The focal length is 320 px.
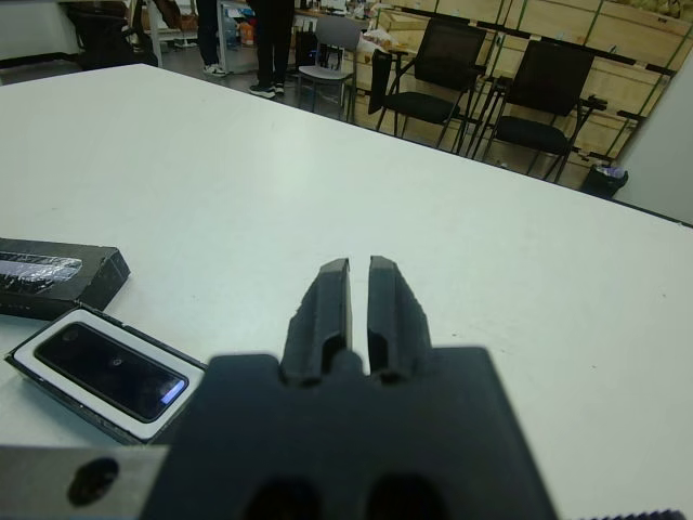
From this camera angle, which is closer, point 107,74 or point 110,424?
point 110,424

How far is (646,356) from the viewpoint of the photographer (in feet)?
0.839

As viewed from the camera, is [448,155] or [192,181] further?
[448,155]

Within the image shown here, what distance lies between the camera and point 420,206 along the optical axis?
0.394 meters

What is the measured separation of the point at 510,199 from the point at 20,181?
572 mm

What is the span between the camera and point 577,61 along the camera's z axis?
5.700ft

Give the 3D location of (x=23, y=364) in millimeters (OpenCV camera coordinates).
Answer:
(-176, 45, 163)

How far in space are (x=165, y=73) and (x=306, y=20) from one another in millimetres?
2502

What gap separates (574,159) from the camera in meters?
2.041

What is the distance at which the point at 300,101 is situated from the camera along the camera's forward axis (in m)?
2.618

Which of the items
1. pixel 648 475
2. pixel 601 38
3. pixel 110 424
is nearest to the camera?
pixel 110 424

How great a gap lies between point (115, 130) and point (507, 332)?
548 mm

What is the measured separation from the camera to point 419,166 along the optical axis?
0.487 meters

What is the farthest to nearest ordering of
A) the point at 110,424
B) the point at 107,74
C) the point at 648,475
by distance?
the point at 107,74
the point at 648,475
the point at 110,424

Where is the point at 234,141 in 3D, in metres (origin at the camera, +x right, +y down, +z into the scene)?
(-0.178, -0.198, 0.464)

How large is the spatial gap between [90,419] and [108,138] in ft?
1.351

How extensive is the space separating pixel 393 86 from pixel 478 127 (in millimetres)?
603

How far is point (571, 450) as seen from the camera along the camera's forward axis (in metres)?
0.192

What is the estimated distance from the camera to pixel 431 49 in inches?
79.14

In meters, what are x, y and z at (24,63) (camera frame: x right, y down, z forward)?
(-2.204, -1.421, 1.987)

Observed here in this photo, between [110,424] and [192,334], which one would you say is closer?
[110,424]

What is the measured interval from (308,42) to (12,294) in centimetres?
318.2

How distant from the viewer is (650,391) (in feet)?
0.756
